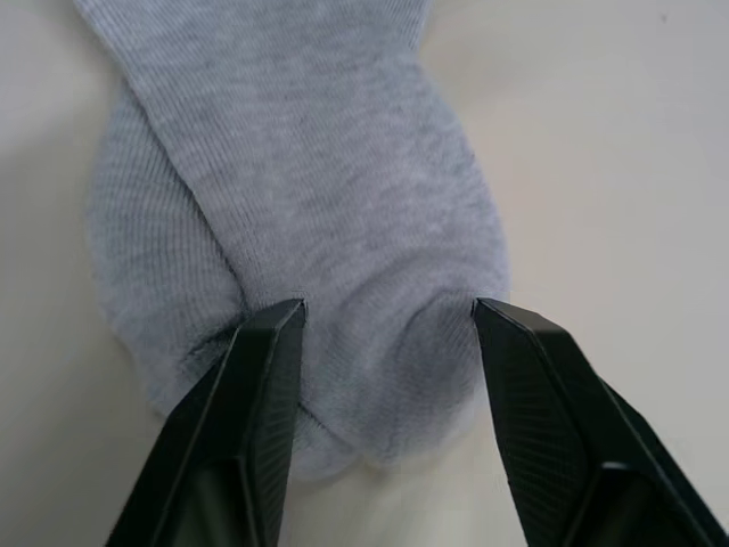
the spot at column 543, row 357 observed depth:
68 mm
the spot at column 299, row 234 observed depth:
98 mm
the spot at column 302, row 66 observed depth:
114 mm
the spot at column 468, row 272 observed depth:
106 mm
the spot at column 471, row 223 observed depth:
110 mm
the spot at column 368, row 326 observed depth:
97 mm
the spot at column 215, row 266 depth value:
91 mm
d(the spot at column 299, row 234, the spot at column 471, row 223):
43 mm
